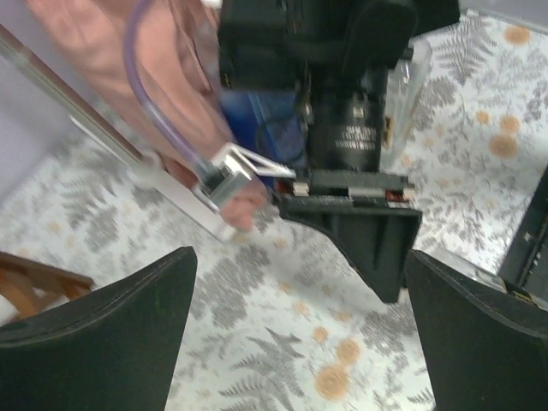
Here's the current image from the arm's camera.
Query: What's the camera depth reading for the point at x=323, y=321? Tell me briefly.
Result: Approximately 18.5 inches.
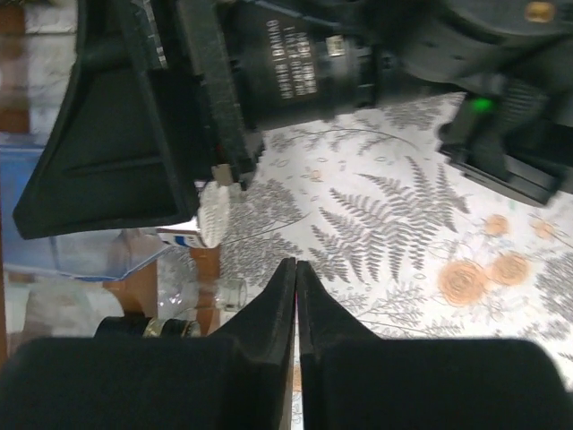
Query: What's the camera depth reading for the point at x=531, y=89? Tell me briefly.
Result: Approximately 5.0 inches.
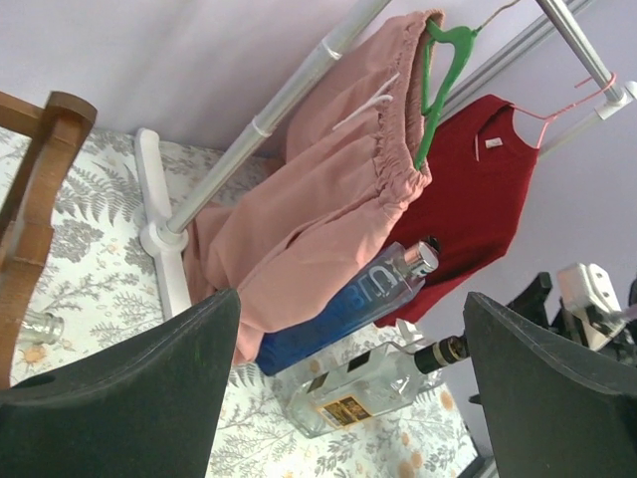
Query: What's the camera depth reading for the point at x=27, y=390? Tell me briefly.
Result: Approximately 2.7 inches.
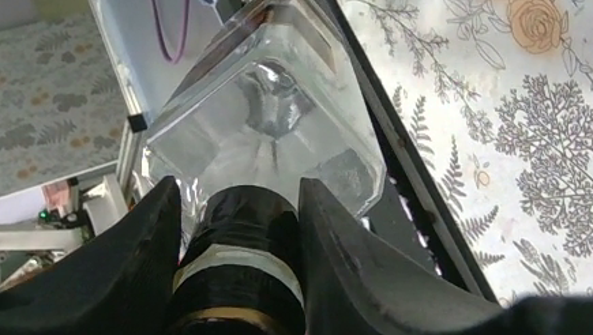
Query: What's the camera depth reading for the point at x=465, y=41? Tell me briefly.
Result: Approximately 12.0 inches.
